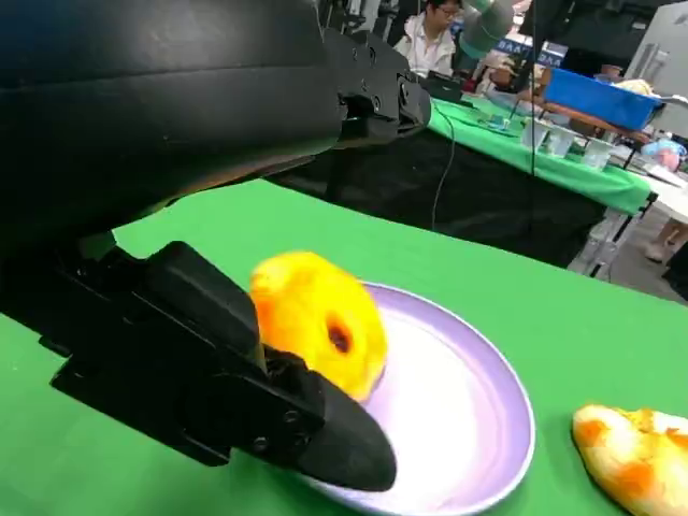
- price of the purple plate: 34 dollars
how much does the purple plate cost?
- 34 dollars
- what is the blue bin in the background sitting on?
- it's sitting on a brown wooden-looking board or rack above the far green table.
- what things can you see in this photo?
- there's a black gripper, a yellow donut-shaped item, a light purple plate, a bread-like item, green-covered tables, clear cups, a blue bin and a person in the back.
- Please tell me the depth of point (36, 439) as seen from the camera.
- Somewhere near 20.0 cm.
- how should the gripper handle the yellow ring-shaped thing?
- hold it gently by its sides so it doesn't get squashed, and lower it slowly before letting go.
